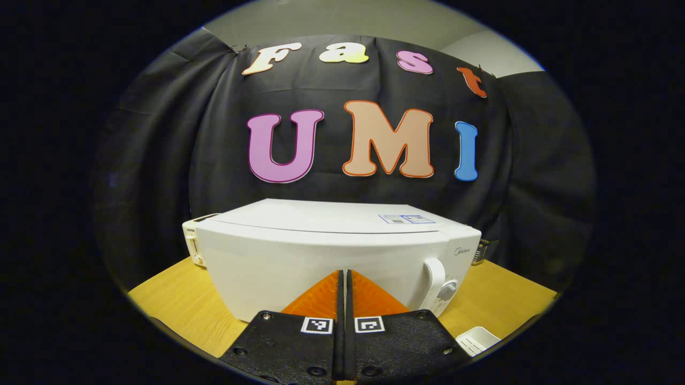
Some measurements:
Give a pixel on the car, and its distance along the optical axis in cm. This photo doesn't show any car.
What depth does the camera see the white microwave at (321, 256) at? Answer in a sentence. The z-distance from the camera to the white microwave at (321, 256) is 16.1 cm.
